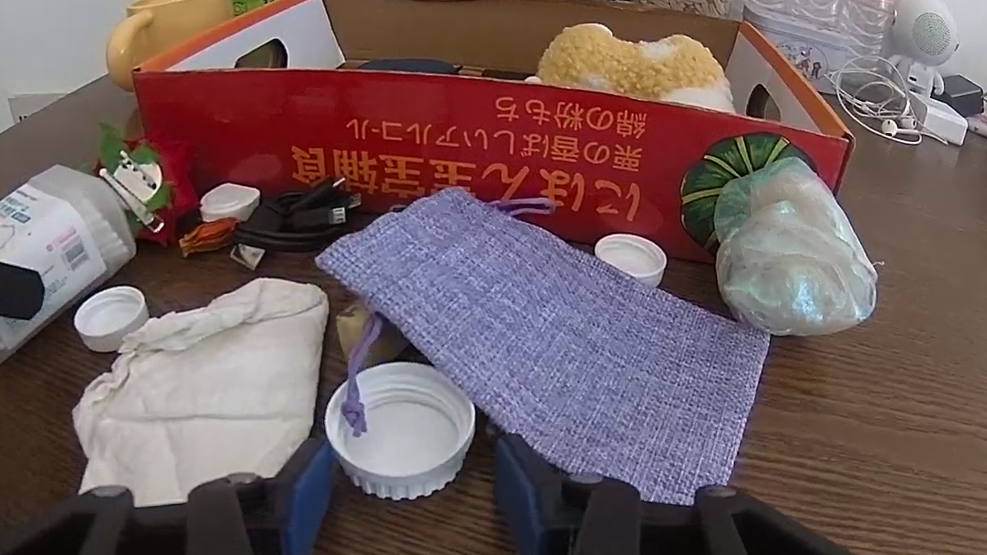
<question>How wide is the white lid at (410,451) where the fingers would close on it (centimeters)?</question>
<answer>3.9 cm</answer>
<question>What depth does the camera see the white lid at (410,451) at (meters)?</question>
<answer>0.162 m</answer>
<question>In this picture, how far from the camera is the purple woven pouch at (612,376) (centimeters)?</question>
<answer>18.9 cm</answer>
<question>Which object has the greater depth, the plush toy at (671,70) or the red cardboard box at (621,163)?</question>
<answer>The plush toy</answer>
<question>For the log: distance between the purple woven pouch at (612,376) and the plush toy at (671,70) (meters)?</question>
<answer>0.169 m</answer>
